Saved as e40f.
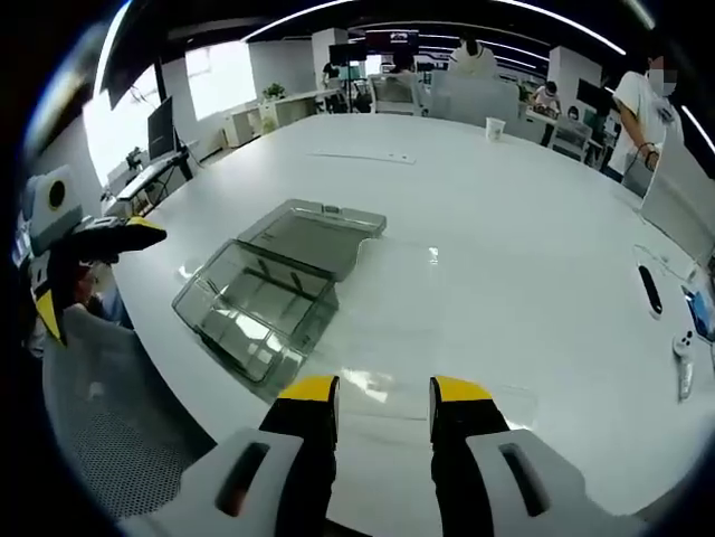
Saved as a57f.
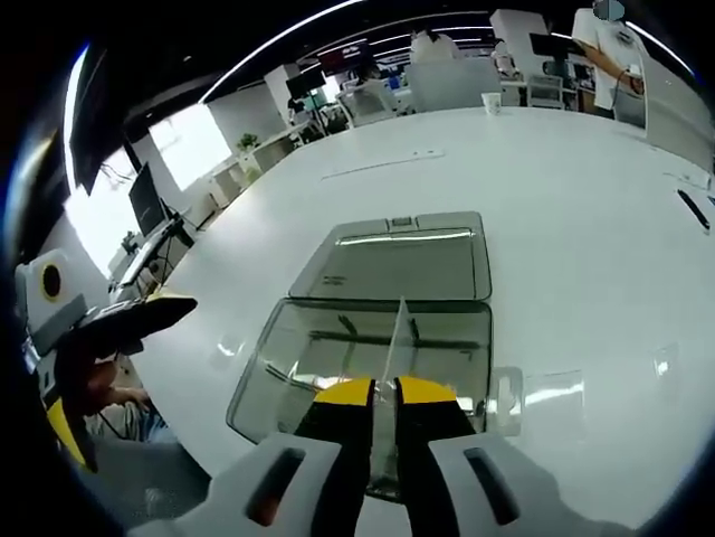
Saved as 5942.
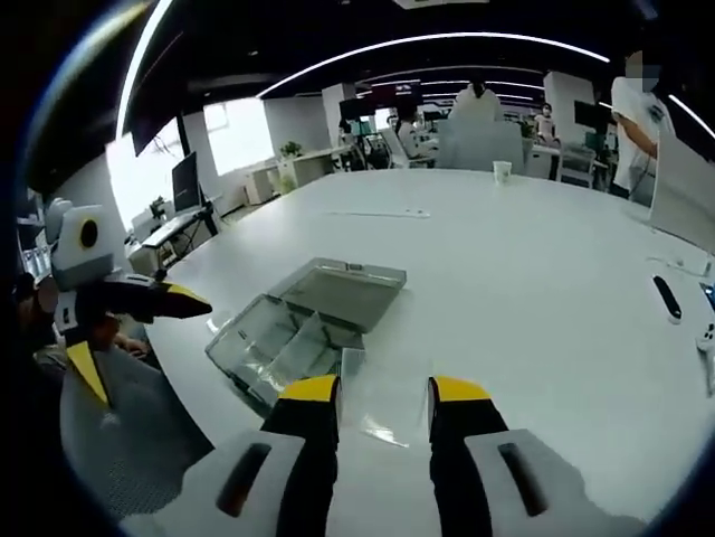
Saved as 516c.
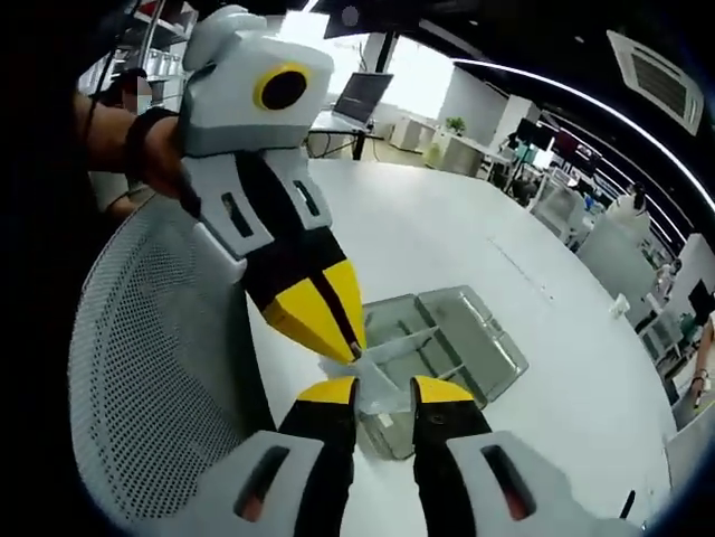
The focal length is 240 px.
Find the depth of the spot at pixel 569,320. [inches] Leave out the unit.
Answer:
16.4
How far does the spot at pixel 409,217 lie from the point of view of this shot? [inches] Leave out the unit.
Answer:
21.2
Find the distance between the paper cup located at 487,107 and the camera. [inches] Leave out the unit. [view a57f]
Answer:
23.0
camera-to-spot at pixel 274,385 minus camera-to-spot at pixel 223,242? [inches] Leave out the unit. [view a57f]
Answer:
-12.3
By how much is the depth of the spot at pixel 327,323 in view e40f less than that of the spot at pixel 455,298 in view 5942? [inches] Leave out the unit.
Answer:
3.1
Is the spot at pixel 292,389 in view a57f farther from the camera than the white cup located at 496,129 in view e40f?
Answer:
No
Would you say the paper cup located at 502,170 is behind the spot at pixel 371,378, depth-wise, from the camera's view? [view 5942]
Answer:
Yes
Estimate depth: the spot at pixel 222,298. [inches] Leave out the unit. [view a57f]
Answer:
12.2
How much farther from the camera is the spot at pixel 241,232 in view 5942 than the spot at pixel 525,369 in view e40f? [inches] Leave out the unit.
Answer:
20.4
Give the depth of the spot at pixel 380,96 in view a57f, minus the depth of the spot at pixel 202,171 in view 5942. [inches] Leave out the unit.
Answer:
-69.4
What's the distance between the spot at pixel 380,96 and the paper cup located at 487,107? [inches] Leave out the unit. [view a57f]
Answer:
56.7
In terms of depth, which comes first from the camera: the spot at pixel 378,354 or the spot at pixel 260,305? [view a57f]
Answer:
spot at pixel 378,354
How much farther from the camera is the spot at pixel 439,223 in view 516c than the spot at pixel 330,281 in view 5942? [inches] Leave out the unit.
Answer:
8.7
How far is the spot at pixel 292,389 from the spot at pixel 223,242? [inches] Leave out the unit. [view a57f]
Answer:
18.0
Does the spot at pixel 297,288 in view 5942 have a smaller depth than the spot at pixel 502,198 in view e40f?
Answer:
Yes
